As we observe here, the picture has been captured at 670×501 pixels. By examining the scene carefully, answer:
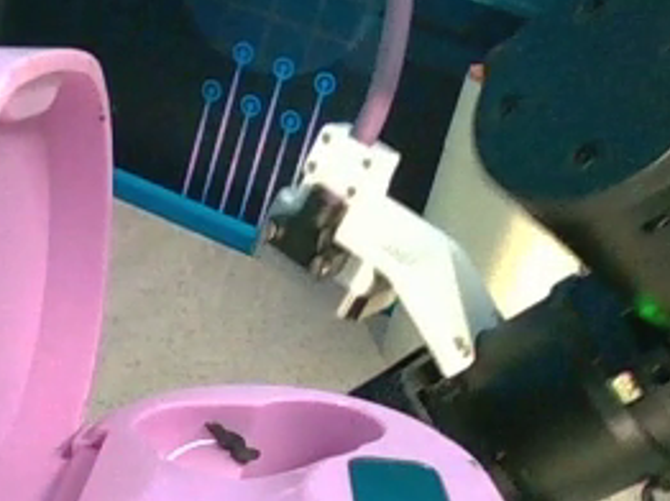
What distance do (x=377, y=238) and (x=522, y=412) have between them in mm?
61

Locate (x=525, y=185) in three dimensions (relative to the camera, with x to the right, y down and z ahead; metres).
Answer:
(0.038, -0.013, 0.203)

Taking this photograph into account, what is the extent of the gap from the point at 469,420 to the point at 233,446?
181 mm

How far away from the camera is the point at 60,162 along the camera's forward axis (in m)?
0.091

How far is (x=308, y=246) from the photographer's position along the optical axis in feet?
0.933

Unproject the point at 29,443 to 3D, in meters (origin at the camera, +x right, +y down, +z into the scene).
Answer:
(-0.026, 0.017, 0.084)

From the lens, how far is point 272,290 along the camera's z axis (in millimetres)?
723

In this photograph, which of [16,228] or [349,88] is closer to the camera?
[16,228]

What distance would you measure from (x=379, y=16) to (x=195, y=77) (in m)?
0.167

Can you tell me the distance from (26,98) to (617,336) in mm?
207

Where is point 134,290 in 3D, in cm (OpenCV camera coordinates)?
(-13.5, 2.7, 66.1)

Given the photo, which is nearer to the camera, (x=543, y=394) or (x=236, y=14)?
(x=543, y=394)

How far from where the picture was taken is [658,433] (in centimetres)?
25.3

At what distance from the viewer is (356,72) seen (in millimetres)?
779

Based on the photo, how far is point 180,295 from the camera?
0.677m

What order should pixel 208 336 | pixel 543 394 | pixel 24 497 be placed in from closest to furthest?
pixel 24 497 → pixel 543 394 → pixel 208 336

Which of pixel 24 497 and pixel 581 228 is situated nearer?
pixel 24 497

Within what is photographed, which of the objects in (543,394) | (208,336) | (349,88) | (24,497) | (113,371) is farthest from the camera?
(349,88)

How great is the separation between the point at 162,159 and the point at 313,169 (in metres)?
0.592

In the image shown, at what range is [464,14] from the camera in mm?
739

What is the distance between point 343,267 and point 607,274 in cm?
9.7

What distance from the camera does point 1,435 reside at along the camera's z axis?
80 millimetres

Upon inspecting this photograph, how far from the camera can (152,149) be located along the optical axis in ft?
2.818
